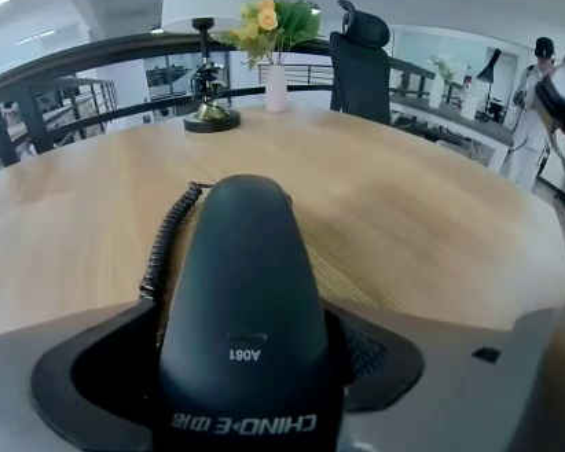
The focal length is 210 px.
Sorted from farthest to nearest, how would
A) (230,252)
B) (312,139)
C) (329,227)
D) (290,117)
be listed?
1. (290,117)
2. (312,139)
3. (329,227)
4. (230,252)

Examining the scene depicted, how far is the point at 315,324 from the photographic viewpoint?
0.094m

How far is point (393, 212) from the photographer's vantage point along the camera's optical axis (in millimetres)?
212

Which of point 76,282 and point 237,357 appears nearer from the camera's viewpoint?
point 237,357

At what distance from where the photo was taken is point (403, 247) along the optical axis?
174 millimetres

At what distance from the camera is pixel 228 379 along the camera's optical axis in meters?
0.070

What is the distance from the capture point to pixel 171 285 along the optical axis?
12.4cm

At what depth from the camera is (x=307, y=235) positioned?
0.579ft

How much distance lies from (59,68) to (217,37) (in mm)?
492

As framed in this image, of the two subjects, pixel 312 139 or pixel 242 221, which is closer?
pixel 242 221

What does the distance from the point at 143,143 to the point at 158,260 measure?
31.6 centimetres

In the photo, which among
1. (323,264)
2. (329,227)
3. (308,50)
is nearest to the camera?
(323,264)

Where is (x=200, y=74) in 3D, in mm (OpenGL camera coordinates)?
(-151, 301, -323)

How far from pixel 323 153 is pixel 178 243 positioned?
10.03 inches

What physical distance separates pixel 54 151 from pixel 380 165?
0.695 metres

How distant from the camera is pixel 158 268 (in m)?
0.122

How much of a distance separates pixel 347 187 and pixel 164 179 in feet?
0.726

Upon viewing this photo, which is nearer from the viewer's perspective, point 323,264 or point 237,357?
point 237,357

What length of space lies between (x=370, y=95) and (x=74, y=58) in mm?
1100

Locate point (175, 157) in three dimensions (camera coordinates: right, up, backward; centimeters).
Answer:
(-16.0, 10.4, -27.4)

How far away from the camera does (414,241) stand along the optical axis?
0.181 m

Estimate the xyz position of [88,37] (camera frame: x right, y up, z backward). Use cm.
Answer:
(-366.9, 377.5, -194.7)

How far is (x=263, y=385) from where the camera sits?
7.2 cm
